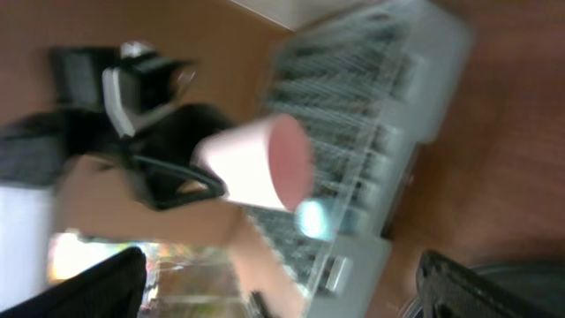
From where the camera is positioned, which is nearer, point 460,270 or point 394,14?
point 460,270

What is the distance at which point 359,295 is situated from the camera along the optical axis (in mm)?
414

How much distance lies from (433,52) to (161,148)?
341 mm

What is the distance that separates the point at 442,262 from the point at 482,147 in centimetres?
33.7

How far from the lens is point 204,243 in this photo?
102.2 cm

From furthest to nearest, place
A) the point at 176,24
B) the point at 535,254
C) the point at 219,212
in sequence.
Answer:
the point at 219,212 → the point at 176,24 → the point at 535,254

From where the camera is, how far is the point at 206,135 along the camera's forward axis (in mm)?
300

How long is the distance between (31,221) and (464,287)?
15.26 inches

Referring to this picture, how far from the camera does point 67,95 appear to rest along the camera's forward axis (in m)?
0.287

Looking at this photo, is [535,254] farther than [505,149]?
No

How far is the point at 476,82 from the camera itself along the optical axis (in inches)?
14.85

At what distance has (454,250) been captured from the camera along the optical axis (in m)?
0.344

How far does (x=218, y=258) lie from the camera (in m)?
2.599

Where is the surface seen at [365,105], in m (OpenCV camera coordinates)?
(0.153, -0.094, 0.511)

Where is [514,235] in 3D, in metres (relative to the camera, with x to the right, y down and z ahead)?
(0.244, 0.080, 0.296)

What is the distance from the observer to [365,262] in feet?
1.325

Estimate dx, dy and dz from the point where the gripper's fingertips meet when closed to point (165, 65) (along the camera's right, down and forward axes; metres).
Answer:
(-0.095, -0.112, 0.142)

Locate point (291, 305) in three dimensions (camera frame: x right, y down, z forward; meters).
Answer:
(0.025, 0.314, 0.611)

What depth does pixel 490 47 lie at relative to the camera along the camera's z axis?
373 mm

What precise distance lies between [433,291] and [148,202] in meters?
0.240

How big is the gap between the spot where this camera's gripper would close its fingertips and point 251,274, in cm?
79.9

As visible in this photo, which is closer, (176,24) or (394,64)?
(394,64)

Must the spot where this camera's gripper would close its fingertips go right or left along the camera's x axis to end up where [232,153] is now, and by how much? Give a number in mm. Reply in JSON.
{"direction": "left", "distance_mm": 36}

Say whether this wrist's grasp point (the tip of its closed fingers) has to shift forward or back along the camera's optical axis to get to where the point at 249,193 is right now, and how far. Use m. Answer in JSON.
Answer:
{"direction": "forward", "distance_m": 0.121}

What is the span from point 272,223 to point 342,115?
0.272 metres

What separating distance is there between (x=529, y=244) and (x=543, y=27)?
9.62 inches

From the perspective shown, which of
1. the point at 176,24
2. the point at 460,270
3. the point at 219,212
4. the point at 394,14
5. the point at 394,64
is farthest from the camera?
the point at 219,212
